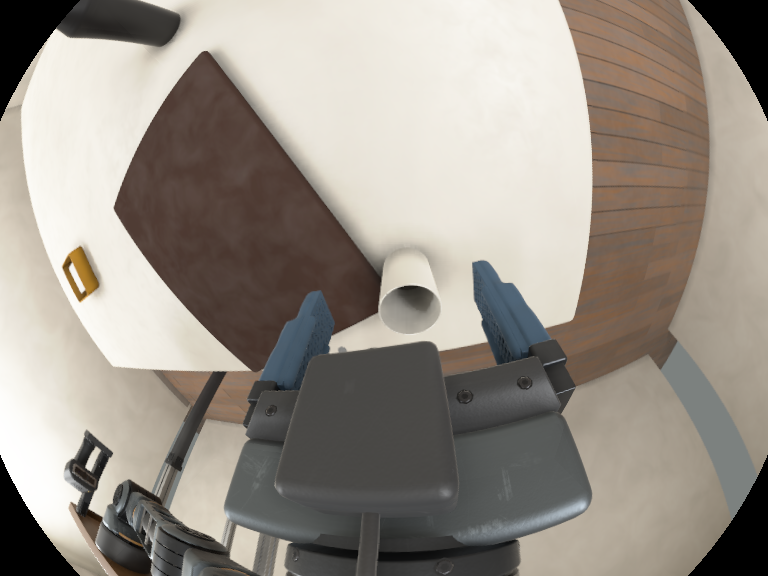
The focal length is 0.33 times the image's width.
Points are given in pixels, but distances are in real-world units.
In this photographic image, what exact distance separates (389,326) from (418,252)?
0.108 m

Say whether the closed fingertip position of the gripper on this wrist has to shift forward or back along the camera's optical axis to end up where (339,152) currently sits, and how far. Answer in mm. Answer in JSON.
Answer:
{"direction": "forward", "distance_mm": 113}

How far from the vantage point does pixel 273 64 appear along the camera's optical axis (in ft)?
0.668

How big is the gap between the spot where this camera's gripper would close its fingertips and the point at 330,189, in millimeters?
203

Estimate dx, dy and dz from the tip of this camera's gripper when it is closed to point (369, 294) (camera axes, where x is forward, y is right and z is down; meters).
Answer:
(0.197, -0.030, 0.005)

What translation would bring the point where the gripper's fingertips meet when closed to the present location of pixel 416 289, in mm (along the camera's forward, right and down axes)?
(196, 37, -2)

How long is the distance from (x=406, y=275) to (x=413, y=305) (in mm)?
73

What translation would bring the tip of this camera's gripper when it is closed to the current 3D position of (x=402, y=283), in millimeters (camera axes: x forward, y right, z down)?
(94, 9, -9)

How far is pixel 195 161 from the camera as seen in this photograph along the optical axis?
250 mm

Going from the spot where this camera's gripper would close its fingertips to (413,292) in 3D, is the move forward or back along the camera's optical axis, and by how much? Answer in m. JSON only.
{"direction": "forward", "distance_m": 0.193}

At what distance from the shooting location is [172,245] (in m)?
0.317

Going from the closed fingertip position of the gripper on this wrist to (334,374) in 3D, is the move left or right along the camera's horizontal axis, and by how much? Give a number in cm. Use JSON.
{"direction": "left", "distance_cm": 2.0}

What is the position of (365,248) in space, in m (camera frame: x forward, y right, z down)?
(0.338, -0.025, -0.053)

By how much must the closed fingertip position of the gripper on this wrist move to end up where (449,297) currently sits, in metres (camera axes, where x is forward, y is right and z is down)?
(0.217, 0.090, 0.010)

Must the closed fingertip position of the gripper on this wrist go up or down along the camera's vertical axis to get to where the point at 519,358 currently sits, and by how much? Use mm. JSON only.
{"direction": "down", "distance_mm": 22}

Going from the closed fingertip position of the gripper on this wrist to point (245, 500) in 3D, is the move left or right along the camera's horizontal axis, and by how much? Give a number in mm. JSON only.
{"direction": "left", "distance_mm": 46}

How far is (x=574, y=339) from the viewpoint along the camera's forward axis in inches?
56.37

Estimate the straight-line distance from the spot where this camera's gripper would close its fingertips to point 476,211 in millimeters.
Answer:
211

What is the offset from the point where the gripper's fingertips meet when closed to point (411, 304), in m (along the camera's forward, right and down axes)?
(0.172, 0.027, 0.017)

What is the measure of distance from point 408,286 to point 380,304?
0.104 metres
